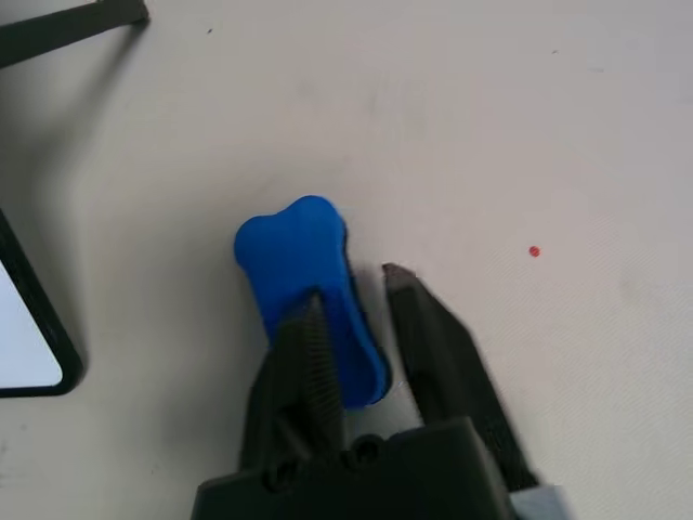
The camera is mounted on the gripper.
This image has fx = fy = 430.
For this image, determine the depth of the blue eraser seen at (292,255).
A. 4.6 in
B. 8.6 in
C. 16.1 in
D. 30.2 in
A
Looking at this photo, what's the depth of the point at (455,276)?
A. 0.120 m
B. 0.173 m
A
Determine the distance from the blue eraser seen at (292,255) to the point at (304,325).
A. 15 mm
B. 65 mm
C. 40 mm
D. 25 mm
D
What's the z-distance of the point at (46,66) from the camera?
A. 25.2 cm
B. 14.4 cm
B
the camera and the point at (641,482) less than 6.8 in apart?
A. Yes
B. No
A
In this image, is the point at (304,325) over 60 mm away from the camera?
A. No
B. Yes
B
